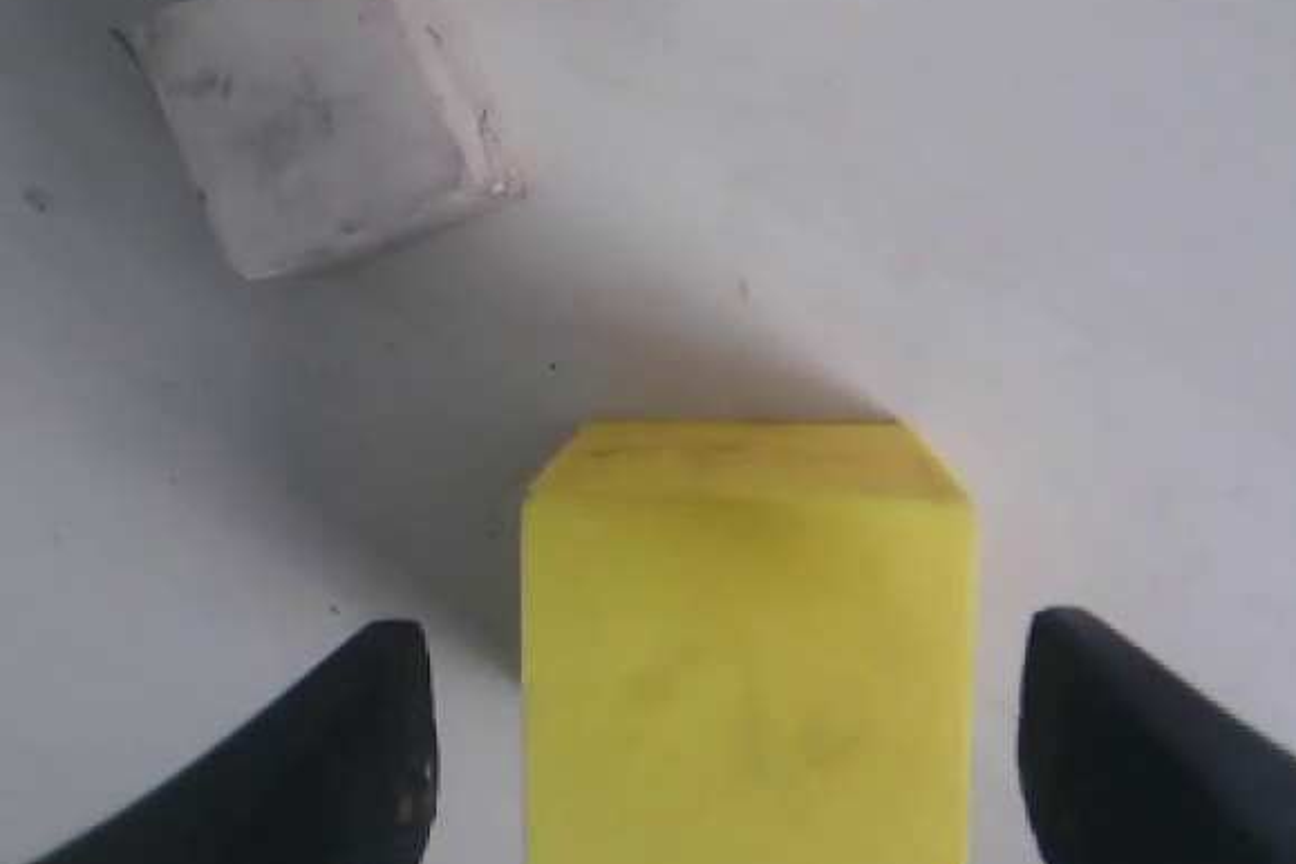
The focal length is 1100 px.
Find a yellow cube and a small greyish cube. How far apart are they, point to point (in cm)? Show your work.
Yellow cube: pixel (750, 677), depth: about 14.4 cm
Small greyish cube: pixel (325, 99), depth: about 16.1 cm
Gap in the image plane: about 10.0 cm
Depth gap = 16.1 - 14.4 = 1.7 cm
Straight-line distance = sqrt(gap in the image plane^2 + depth gap^2) = sqrt(10.0^2 + 1.7^2) = 10.1 cm
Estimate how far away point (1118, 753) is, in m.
0.095
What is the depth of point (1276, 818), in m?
0.077
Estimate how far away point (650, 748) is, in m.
0.146
